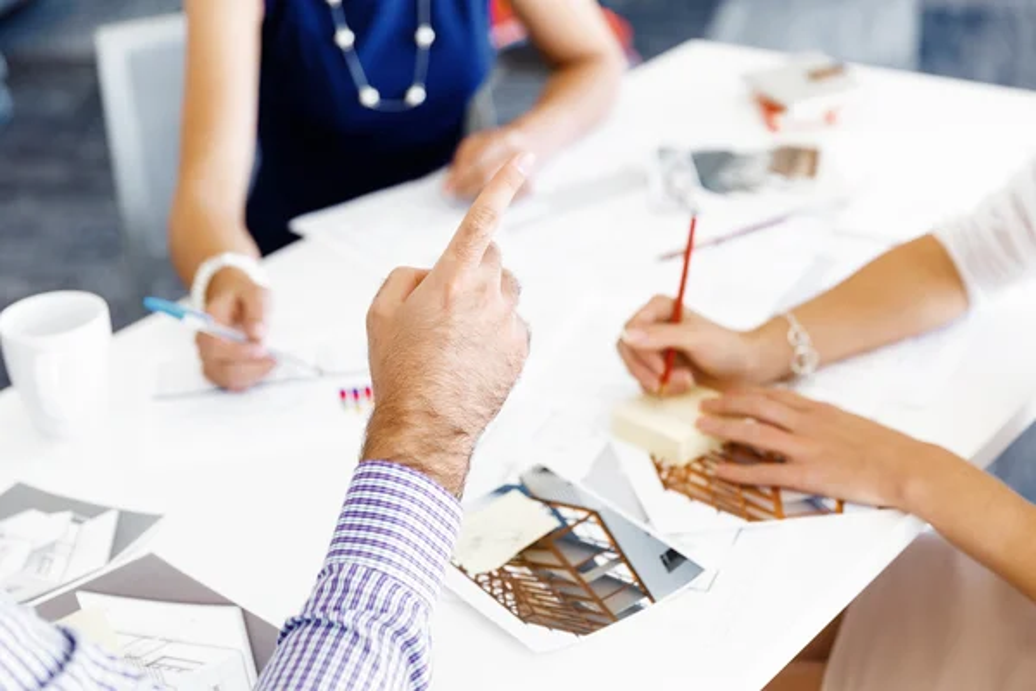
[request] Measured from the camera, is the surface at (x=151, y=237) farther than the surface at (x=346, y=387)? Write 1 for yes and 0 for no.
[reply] 1
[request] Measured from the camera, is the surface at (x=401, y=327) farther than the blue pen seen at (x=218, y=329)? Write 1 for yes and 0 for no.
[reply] 0
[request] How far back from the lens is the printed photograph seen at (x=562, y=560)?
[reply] 1.23 meters.
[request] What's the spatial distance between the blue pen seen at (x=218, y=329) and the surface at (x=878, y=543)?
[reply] 0.51 meters.
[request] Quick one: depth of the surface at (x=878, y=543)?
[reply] 1.24 meters.
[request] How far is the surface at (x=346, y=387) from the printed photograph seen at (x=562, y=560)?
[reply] 0.26 meters.
